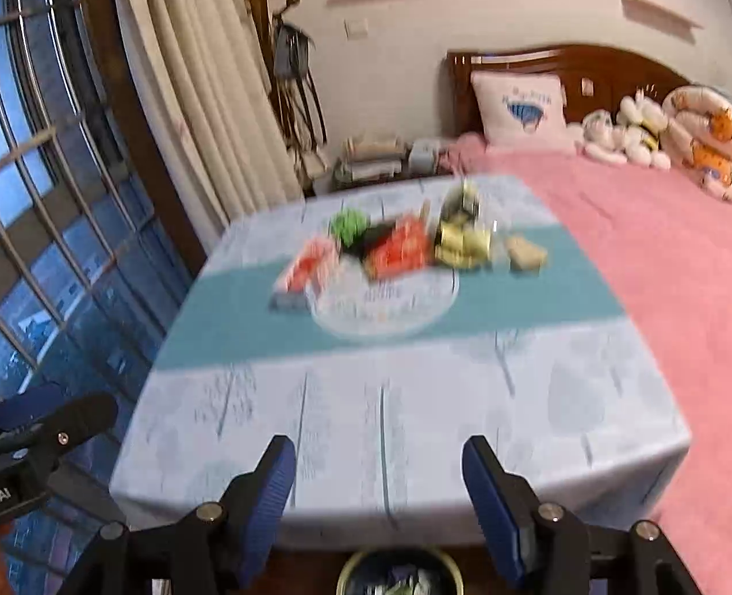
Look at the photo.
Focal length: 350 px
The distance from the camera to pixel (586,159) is 109.8cm.
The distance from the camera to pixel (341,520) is 26.1cm.
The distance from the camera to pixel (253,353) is 42.9cm.
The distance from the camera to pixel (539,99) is 110.3cm.
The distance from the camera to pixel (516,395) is 30.8cm.
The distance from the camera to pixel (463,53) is 118.3cm.
